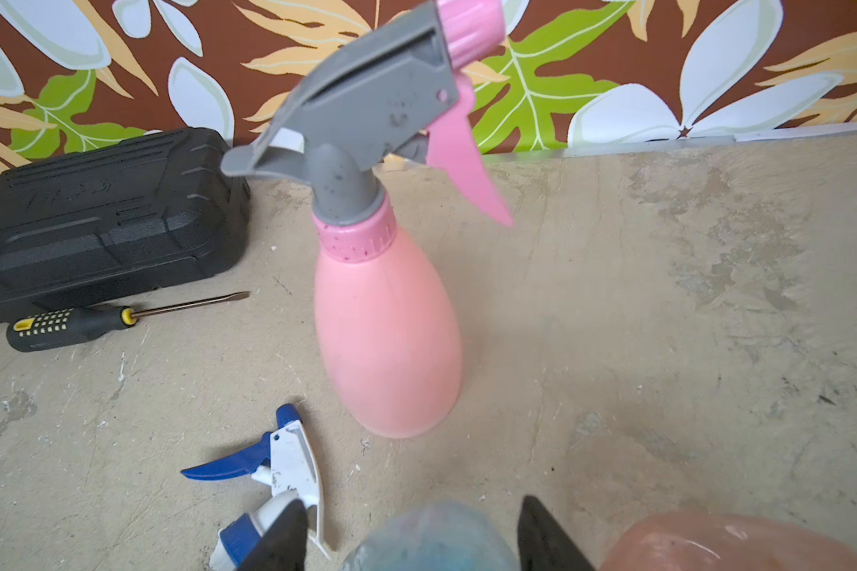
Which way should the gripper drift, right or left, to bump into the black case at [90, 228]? left
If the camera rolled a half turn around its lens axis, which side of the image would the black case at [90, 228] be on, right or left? right
